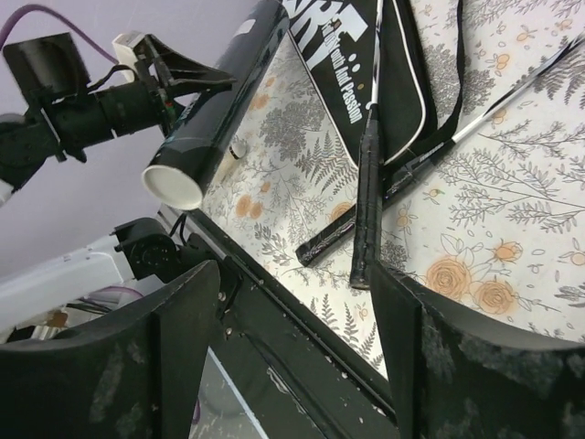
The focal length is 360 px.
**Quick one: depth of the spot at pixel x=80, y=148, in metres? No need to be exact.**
I'd estimate 0.42 metres.

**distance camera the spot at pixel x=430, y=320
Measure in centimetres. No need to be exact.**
Maybe 8 centimetres.

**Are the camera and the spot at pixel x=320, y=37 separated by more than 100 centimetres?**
no

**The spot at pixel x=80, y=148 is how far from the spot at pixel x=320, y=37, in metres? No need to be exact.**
My estimate is 0.38 metres.

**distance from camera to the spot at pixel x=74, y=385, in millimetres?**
Roughly 55 millimetres from the viewpoint.

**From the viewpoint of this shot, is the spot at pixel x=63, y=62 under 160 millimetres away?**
no

